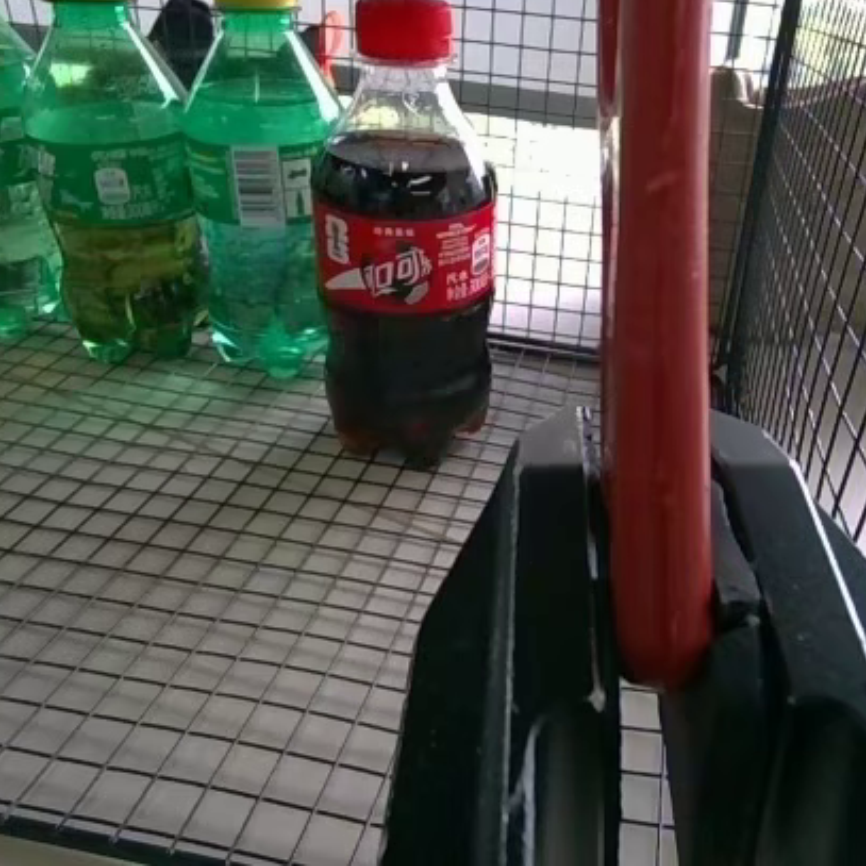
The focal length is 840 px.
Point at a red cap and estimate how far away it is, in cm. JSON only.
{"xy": [405, 26], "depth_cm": 25.3}
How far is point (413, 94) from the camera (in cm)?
26.3
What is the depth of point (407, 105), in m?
0.264
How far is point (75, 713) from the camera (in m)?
0.201
